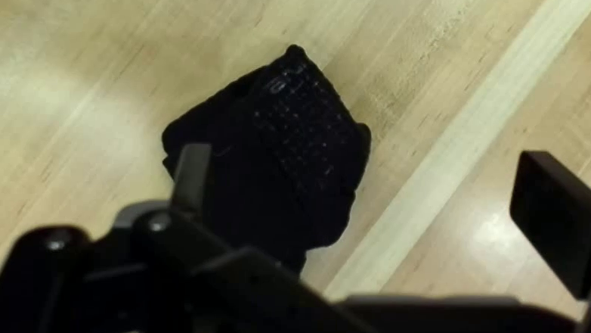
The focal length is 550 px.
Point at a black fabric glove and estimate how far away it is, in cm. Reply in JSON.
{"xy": [281, 131], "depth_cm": 28.5}
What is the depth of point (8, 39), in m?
0.308
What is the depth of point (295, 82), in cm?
28.8
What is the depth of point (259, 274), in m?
0.090
